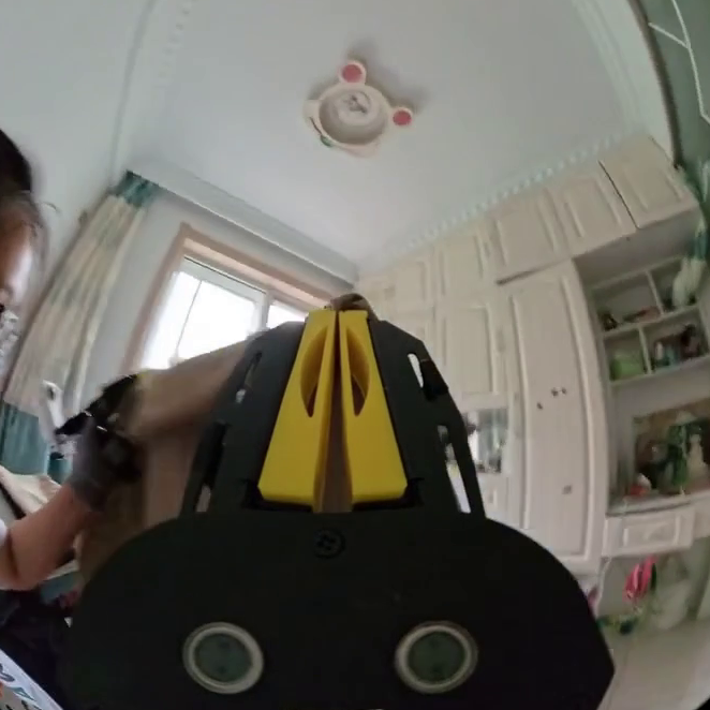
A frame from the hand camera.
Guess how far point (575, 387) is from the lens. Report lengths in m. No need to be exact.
~1.27 m.

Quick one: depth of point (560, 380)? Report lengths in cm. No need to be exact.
~133 cm.

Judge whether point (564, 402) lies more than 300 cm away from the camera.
No.

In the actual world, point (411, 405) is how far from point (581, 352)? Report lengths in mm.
~1655 mm.

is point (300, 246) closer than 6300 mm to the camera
Yes.

